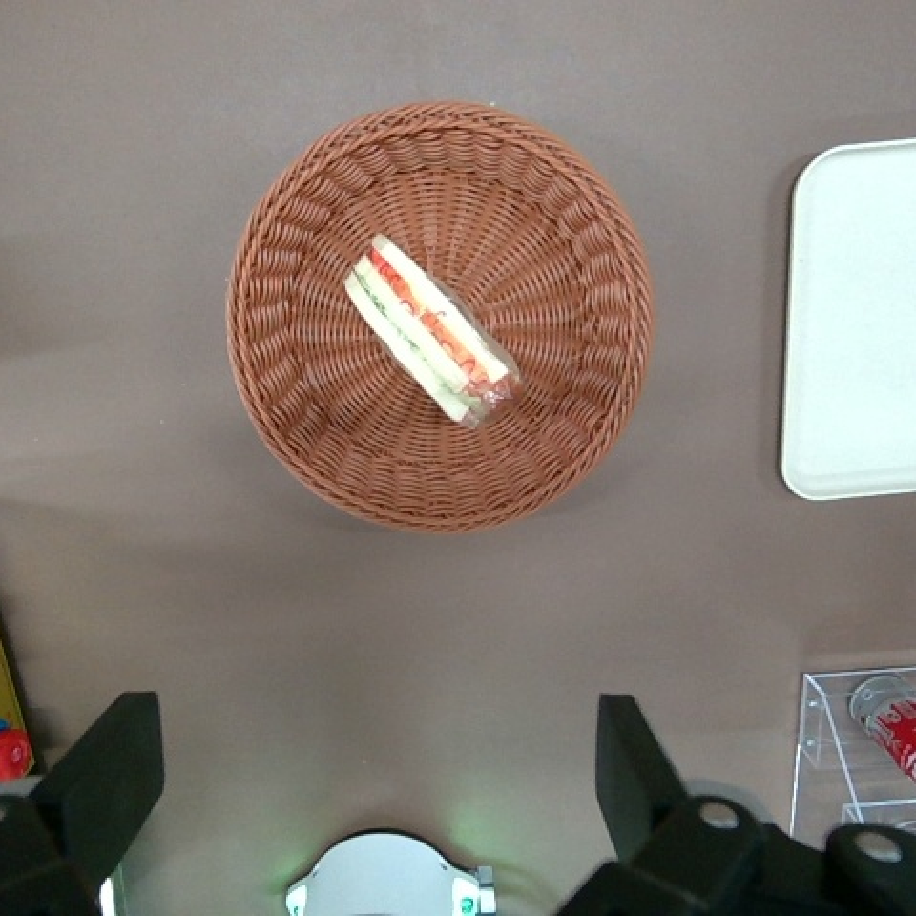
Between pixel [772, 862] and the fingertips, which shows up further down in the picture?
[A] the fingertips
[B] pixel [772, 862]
[B]
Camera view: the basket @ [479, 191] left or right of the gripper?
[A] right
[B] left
[A]
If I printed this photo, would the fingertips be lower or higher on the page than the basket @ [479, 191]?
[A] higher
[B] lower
[B]
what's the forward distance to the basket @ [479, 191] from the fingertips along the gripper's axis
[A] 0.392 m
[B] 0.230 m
[A]
